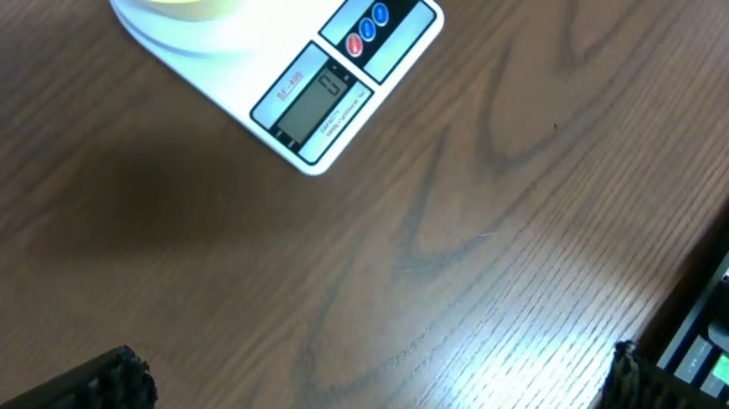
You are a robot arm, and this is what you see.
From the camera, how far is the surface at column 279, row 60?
~0.323 m

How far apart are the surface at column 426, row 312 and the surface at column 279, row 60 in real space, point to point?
~0.198 m

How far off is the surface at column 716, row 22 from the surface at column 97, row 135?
~0.466 m

